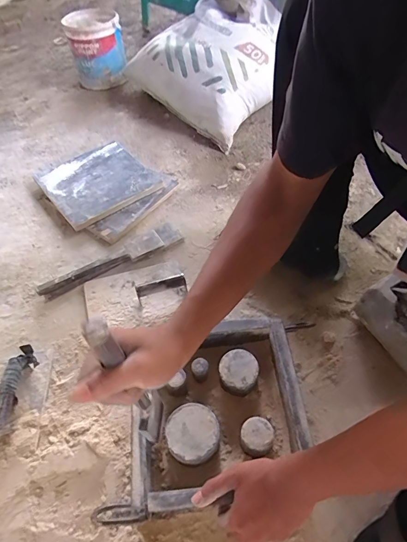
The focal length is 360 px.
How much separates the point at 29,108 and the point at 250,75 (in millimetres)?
736

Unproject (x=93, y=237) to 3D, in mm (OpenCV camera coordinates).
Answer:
(-258, -79, 838)

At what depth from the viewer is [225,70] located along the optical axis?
0.95 meters

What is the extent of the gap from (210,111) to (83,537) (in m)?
0.96

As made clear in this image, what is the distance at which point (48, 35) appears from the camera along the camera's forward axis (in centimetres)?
156.5

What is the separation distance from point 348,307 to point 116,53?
3.704 ft

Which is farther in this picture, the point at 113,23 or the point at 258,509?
the point at 113,23

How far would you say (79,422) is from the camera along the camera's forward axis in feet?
1.98

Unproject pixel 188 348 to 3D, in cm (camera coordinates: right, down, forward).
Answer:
(-1.5, 7.8, 36.4)

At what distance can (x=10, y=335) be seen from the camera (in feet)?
2.31

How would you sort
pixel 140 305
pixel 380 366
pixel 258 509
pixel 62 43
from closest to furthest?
1. pixel 258 509
2. pixel 380 366
3. pixel 140 305
4. pixel 62 43

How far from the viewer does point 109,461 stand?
563 mm

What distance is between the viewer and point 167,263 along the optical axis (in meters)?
0.79

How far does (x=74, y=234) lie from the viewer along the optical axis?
0.84m

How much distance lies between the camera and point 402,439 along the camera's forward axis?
0.894 ft

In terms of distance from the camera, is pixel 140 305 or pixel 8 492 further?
pixel 140 305

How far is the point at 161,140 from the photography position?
3.487ft

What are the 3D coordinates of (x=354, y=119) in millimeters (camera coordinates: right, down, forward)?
(149, -149, 353)

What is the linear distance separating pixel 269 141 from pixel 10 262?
2.455 feet

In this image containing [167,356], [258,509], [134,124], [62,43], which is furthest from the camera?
[62,43]

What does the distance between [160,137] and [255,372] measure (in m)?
0.80

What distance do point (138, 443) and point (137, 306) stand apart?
0.992ft
